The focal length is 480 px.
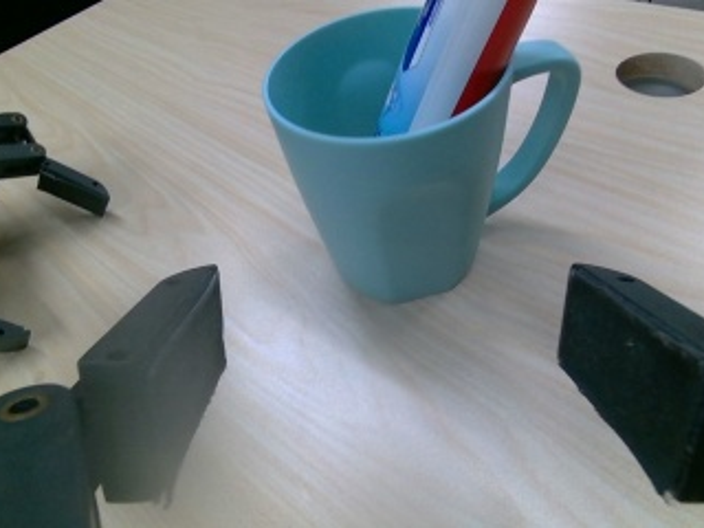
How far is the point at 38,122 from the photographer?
0.388m

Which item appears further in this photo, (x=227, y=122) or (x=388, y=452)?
(x=227, y=122)

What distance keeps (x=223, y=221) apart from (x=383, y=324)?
11.8cm

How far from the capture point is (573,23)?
35.7 cm

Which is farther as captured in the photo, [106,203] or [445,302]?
[106,203]

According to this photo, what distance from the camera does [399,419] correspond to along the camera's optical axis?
0.191m

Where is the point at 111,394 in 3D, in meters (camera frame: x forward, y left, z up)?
(0.065, 0.033, -0.018)

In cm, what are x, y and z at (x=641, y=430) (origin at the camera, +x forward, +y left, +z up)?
(7.8, -4.8, -2.7)

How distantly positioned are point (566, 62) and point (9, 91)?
18.86 inches

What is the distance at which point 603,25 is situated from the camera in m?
0.349

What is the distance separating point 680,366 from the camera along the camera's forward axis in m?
0.069

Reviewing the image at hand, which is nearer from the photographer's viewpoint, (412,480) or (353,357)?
(412,480)

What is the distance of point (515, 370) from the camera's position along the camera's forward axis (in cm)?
19.6

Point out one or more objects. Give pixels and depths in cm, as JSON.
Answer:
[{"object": "mug", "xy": [412, 188], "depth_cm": 15.7}]

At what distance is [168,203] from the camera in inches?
11.55

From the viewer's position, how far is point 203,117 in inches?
13.79

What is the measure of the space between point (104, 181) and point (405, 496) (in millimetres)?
276

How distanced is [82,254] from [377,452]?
0.682ft
